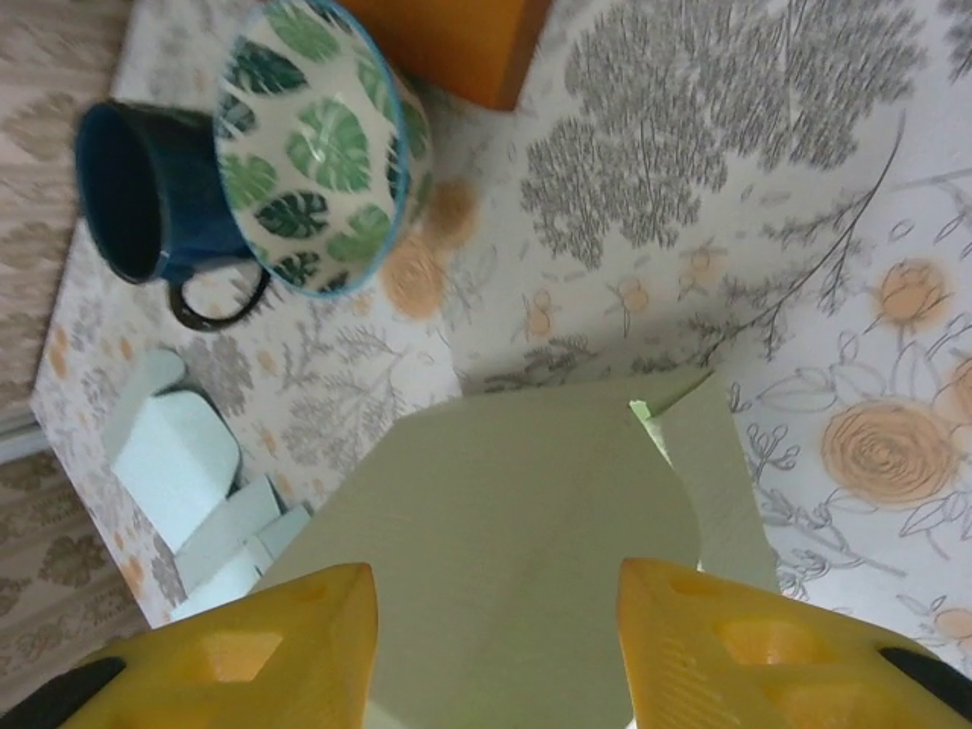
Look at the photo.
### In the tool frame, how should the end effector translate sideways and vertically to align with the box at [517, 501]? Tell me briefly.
Go 0.3 inches right and 1.5 inches down.

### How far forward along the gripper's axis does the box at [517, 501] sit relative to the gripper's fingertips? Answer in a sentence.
Along the gripper's pointing direction, the box at [517, 501] lies ahead of the fingertips by 2.8 inches.

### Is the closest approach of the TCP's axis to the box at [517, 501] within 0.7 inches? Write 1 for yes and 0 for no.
0

